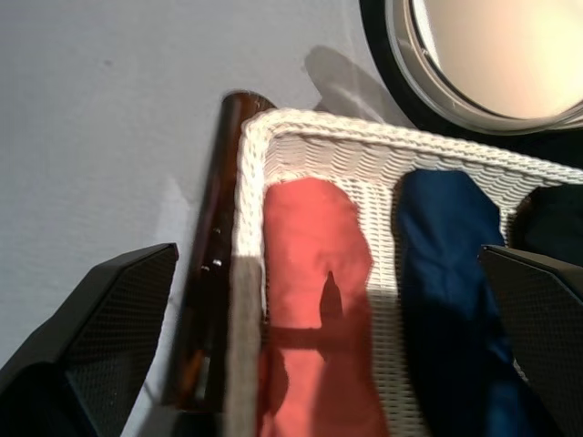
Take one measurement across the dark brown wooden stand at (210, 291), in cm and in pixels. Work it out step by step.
Actual span ≈ 27.1 cm
Endpoints: (190, 409), (246, 91)
Span in pixels = √((246 - 190)² + (409 - 91)²) = 323 px
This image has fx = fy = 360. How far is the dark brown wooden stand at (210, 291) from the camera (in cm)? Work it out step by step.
Distance = focal length · actual span / span in pixels = 360 · 27.1 / 323 = 30.2 cm
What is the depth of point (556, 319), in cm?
7.7
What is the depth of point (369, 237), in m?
0.339
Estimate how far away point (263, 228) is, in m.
0.270
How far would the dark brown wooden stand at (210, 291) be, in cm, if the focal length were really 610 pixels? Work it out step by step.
Distance = focal length · actual span / span in pixels = 610 · 27.1 / 323 = 51.2 cm
